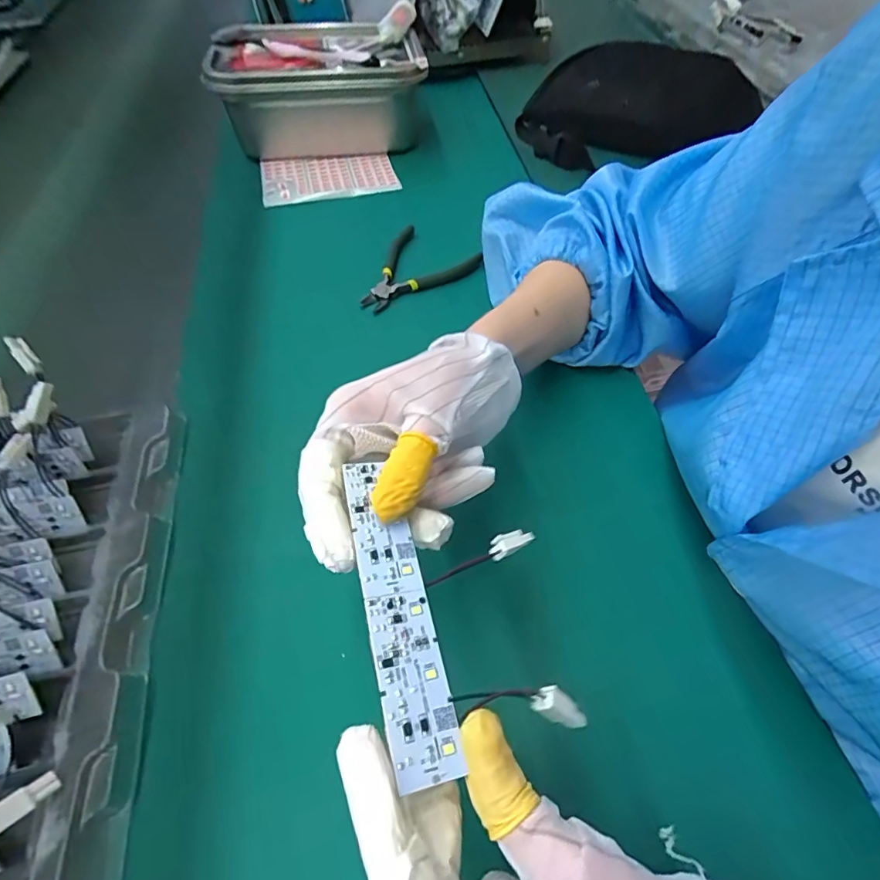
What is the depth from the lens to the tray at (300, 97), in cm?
57.2
